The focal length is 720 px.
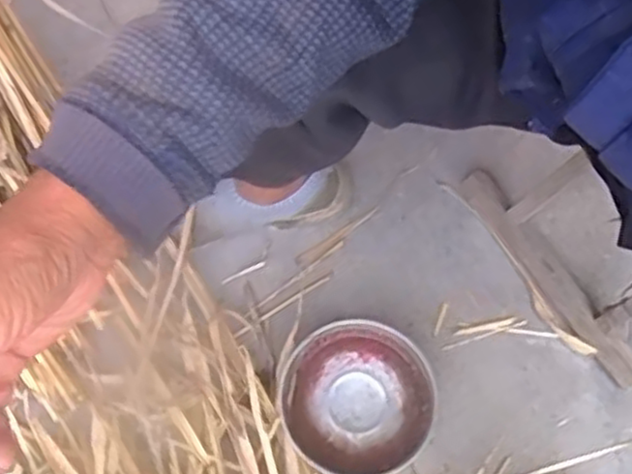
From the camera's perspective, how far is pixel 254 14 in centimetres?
32.9

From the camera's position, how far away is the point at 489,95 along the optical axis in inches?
19.71

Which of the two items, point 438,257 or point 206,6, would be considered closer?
point 206,6

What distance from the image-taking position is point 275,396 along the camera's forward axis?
769 mm

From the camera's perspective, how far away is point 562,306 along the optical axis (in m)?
0.837

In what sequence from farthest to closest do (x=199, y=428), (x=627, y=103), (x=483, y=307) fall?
(x=483, y=307) > (x=199, y=428) > (x=627, y=103)

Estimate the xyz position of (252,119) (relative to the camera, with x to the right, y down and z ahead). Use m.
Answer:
(-0.031, -0.057, 0.344)

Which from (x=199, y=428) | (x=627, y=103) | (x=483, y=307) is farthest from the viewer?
(x=483, y=307)

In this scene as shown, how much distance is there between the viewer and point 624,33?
0.925 feet

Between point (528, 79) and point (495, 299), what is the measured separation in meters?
0.493

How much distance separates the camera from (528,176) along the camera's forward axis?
89.8cm

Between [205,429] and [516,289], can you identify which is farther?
[516,289]

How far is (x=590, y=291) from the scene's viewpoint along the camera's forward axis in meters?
0.885

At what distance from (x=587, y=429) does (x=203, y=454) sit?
16.80 inches

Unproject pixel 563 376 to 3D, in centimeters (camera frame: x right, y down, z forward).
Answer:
(28.1, 15.9, 83.4)

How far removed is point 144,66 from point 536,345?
65.4 cm

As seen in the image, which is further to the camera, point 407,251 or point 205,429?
point 407,251

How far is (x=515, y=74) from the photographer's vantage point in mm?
421

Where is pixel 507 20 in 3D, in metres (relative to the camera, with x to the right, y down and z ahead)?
(0.113, -0.128, 0.429)

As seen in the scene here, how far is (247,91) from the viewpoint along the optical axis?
33.5cm

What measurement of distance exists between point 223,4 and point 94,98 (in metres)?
0.073

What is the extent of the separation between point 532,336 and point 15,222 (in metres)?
0.684

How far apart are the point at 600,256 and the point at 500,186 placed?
144 millimetres
